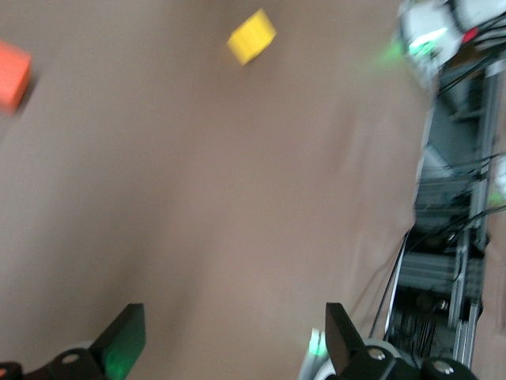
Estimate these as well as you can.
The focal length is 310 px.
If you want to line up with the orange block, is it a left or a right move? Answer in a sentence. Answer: I'd say left.
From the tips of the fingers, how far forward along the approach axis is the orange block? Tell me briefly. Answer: 178 mm forward.
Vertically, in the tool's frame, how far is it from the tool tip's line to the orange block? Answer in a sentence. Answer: Move 190 mm up.
